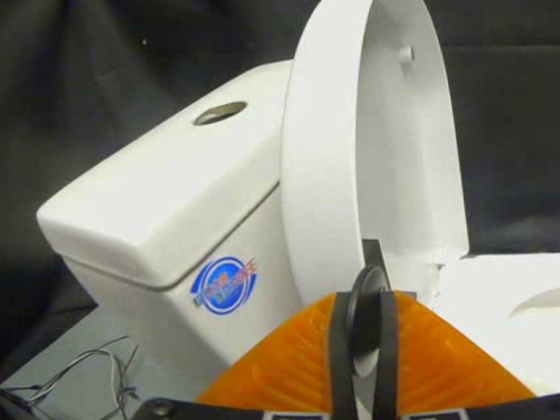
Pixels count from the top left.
the surface at (123,161) to the surface at (239,277) straight line: 6in
closer to viewer the surface at (136,82) vs the surface at (123,161): the surface at (123,161)
far object the surface at (239,277) vs the surface at (515,199): the surface at (515,199)
Distance (the surface at (472,19), the surface at (239,148)): 25in
farther from camera (the surface at (239,148) vs the surface at (472,19)): the surface at (472,19)
direct distance the surface at (519,217)–the surface at (136,82): 41in
estimated depth of the surface at (519,217): 37in
